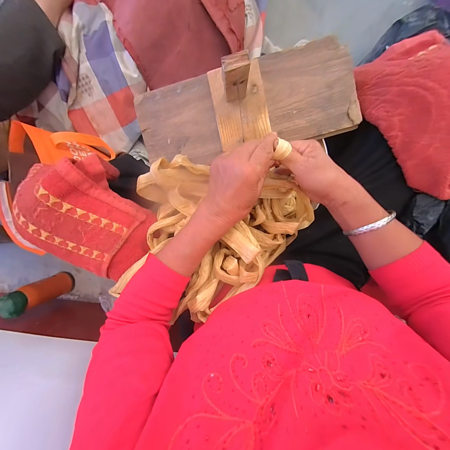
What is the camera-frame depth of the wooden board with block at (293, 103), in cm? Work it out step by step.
Edge pixels: (143, 139), (354, 79)
Physical size across the view ≈ 33.6 cm
Size in pixels = √((354 - 143)² + (139 - 79)²) = 219 px
Focal length ≈ 200 px
Distance from the camera = focal length × physical size / size in pixels = 200 × 33.6 / 219 = 30.7 cm
